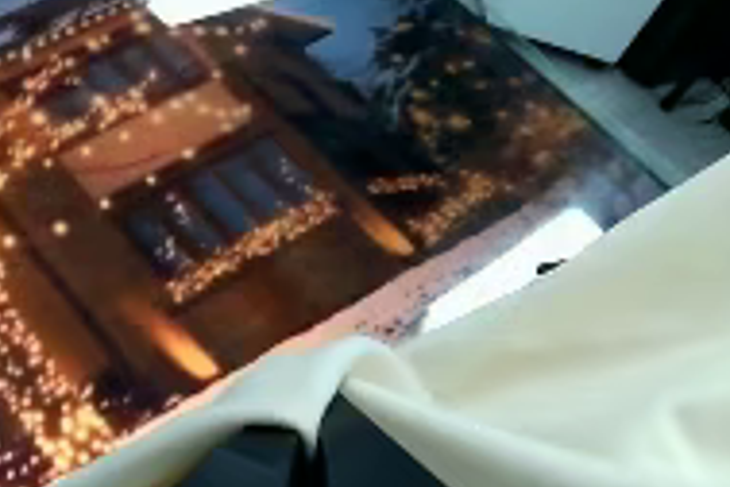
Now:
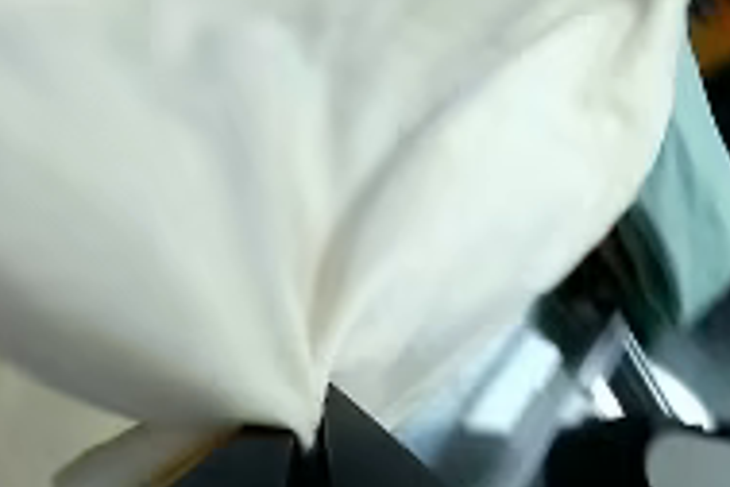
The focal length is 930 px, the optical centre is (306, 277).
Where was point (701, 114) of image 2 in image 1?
out of view
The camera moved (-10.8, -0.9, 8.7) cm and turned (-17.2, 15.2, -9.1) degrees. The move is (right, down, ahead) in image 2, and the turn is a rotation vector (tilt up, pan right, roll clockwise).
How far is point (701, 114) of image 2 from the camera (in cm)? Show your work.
In image 1: out of view, so can't triangulate
Depth by eye ≈ 85.2 cm
